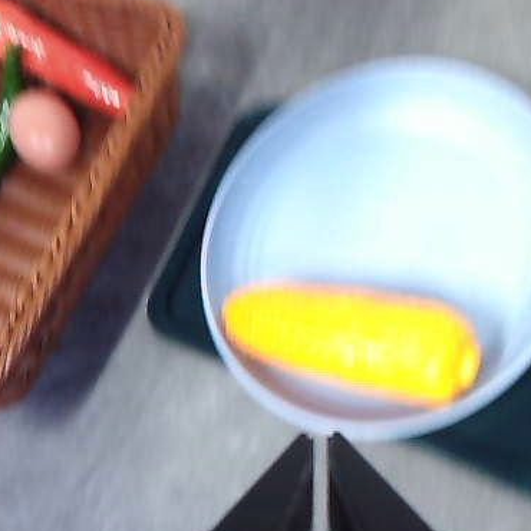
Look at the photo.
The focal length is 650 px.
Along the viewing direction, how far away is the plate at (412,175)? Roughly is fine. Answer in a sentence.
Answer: The plate at (412,175) has a depth from the camera of 37 centimeters.
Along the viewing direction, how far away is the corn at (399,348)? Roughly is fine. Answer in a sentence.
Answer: The corn at (399,348) has a depth from the camera of 30 centimeters.
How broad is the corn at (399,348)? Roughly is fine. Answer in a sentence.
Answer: The real width of the corn at (399,348) is roughly 5 centimeters.
